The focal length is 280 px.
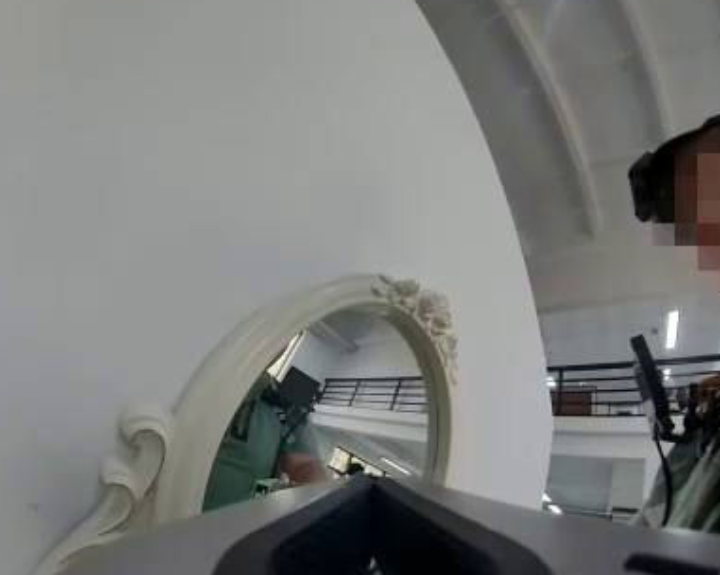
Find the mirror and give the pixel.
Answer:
(316, 403)

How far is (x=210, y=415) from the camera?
0.840ft

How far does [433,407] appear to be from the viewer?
0.570 metres

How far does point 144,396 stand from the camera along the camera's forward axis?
0.812 feet

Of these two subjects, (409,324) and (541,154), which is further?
(541,154)

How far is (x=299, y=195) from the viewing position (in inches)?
17.83

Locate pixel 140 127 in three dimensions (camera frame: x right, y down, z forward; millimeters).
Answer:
(-275, -212, 299)

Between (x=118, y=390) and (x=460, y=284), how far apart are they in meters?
0.784

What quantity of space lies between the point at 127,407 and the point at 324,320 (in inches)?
10.35

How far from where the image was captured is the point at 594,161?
3.561 meters

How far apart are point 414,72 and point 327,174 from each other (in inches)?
30.89

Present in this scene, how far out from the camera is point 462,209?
0.928m

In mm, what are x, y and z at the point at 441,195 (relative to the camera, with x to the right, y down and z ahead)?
(238, -278, 830)

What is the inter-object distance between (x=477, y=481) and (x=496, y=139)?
4.885 metres

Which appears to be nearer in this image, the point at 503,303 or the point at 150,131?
the point at 150,131

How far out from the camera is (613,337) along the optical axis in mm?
4321

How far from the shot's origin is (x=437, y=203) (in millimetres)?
799

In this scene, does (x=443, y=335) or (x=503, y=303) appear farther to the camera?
(x=503, y=303)
